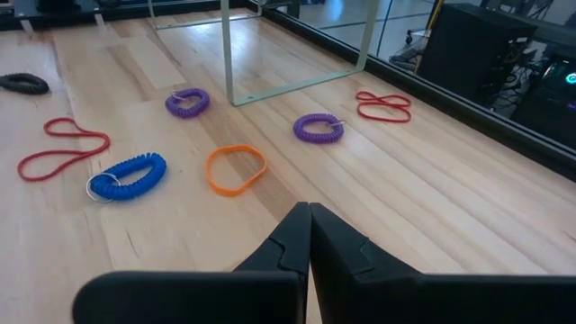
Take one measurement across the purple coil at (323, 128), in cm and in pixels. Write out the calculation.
True span ~ 5.3 cm
Opposite edges: (293, 128), (343, 128)
Apparent span = 343 - 293 = 50 px
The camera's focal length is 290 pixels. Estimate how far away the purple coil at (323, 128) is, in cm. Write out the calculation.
Depth = focal length * true span / apparent span = 290 * 5.3 / 50 = 30.7 cm
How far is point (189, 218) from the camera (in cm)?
22.2
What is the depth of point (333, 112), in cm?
35.2
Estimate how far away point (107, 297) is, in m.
0.034
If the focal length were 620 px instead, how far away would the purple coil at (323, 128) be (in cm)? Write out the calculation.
Depth = focal length * true span / apparent span = 620 * 5.3 / 50 = 65.7 cm
